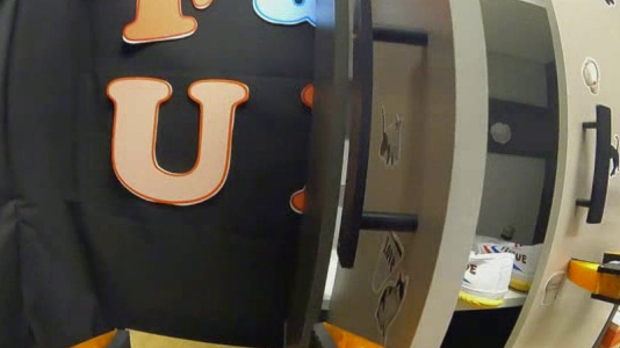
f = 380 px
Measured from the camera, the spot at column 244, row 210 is 832 mm away.
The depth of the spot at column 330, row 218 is 390 mm.
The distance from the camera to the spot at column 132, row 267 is 819 mm.
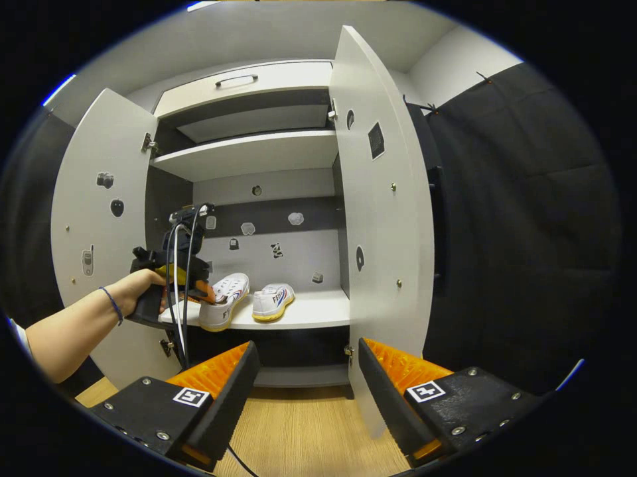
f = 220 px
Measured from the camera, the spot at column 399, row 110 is 147 mm away.
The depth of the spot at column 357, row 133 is 266 mm.
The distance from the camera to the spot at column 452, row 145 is 870 mm.
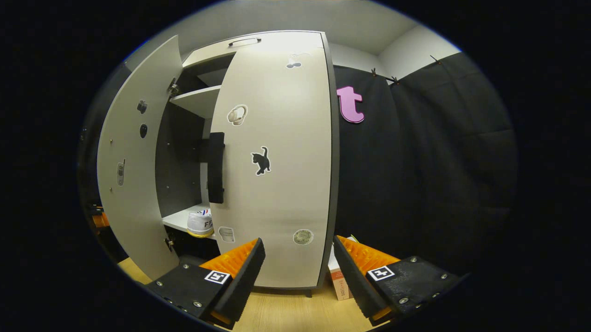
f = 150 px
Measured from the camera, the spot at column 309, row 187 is 291 mm away.
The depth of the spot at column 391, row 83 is 902 mm.
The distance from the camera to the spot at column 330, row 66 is 311 mm.
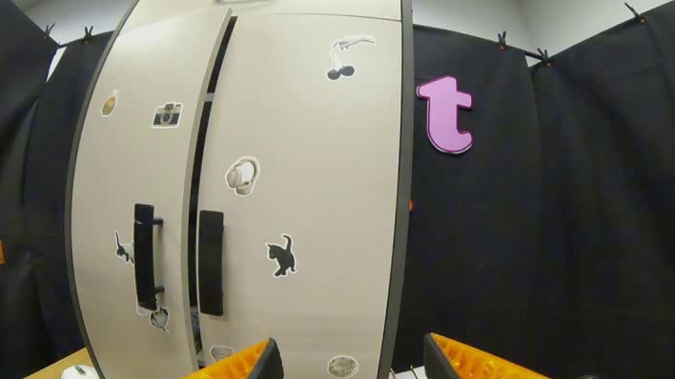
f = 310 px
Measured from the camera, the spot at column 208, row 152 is 381 mm away.
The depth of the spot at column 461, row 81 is 960 mm.
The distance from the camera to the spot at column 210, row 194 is 373 mm.
